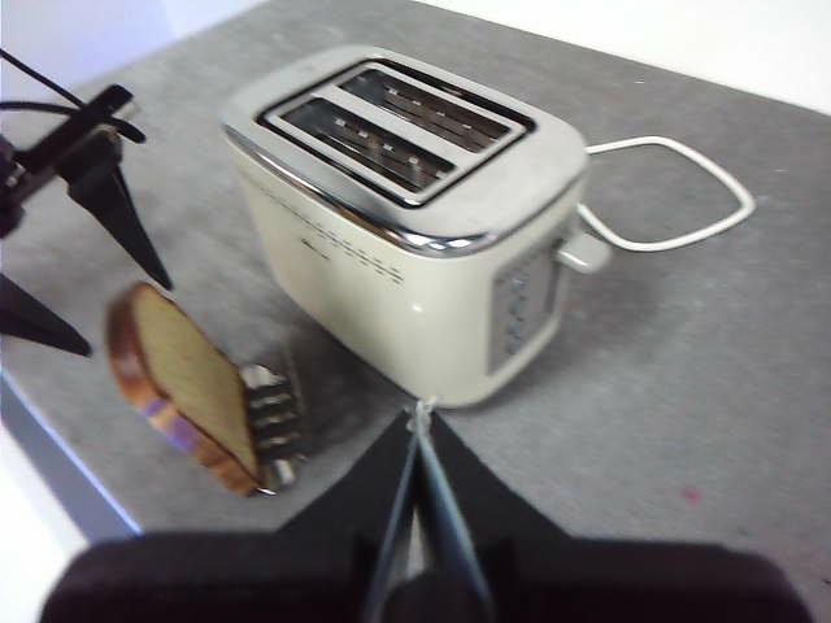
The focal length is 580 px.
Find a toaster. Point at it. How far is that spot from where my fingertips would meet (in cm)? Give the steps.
Where the fingertips would meet: pixel (425, 422), depth: about 13.4 cm
Toaster: pixel (413, 194), depth: about 33.8 cm
Forward = object depth - fingertip depth = 33.8 - 13.4 = 20.4 cm
Right of the fingertips: about -0.7 cm
Down from the fingertips: about -9.3 cm
Straight-line distance = sqrt(forward^2 + right^2 + down^2) = sqrt(20.4^2 + (-0.7)^2 + (-9.3)^2) = 22.4 cm
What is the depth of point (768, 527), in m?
0.38
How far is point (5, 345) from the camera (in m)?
0.53
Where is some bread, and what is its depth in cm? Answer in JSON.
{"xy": [172, 373], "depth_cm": 33.8}
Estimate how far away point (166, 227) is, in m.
0.62
